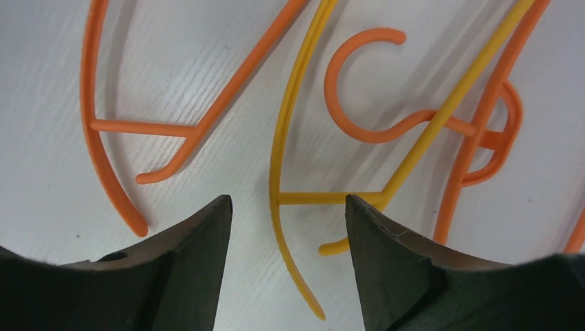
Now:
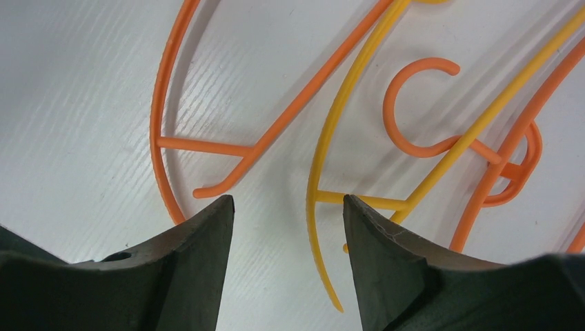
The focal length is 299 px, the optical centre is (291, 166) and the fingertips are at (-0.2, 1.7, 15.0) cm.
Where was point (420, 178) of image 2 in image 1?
[395, 165]
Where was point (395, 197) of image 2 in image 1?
[371, 190]
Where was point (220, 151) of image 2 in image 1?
[162, 132]
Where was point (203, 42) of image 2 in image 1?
[137, 17]
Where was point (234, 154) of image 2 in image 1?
[176, 135]
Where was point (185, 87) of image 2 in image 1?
[122, 66]
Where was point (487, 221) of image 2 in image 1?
[470, 202]
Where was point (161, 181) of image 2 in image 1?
[99, 166]
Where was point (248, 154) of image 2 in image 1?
[191, 134]
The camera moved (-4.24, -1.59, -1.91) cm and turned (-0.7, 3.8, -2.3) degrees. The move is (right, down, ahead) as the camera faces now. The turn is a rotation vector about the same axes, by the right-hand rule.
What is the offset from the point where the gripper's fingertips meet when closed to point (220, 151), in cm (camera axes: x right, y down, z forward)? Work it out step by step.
Same point in image 1: (162, 132)
Lens distortion: small
Without the rotation = (162, 132) rotated by (0.7, -3.8, 2.3) degrees = (139, 121)
Parallax in x = 139 - 220 = -81 px
Pixels from centre = 139 - 291 = -152 px
Depth = (focal length · move right - pixels from centre · move ahead) / parallax = (299 · (-4.24) - (-152) · (-1.91)) / (-81) = (-1267.76 - 290.32) / (-81) = -1558.08 / (-81) = 19.2 cm
Right of the camera = (x - centre x) · depth / focal length = (220 - 291) · 19.2 / 299 = -4.6 cm
Down from the camera = (y - centre y) · depth / focal length = (151 - 166) · 19.2 / 299 = -1.0 cm
From the fingertips = (right, down, depth) - fingertips = (-4.6, -1.0, 19.2) - (-0.2, 1.7, 15.0) = (-4.4, -2.7, 4.2) cm
Between the fingers? no
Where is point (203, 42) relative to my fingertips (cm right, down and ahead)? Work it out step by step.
Same point in image 1: (137, 17)
Lens distortion: small
Without the rotation = (137, 17) rotated by (0.7, -3.8, 2.3) degrees = (116, 0)
Parallax in x = 116 - 203 = -87 px
Pixels from centre = 116 - 291 = -175 px
Depth = (focal length · move right - pixels from centre · move ahead) / parallax = (299 · (-4.24) - (-175) · (-1.91)) / (-87) = (-1267.76 - 334.25) / (-87) = -1602.01 / (-87) = 18.4 cm
Right of the camera = (x - centre x) · depth / focal length = (203 - 291) · 18.4 / 299 = -5.4 cm
Down from the camera = (y - centre y) · depth / focal length = (42 - 166) · 18.4 / 299 = -7.6 cm
From the fingertips = (right, down, depth) - fingertips = (-5.4, -7.6, 18.4) - (-0.2, 1.7, 15.0) = (-5.2, -9.3, 3.4) cm
Between the fingers? no
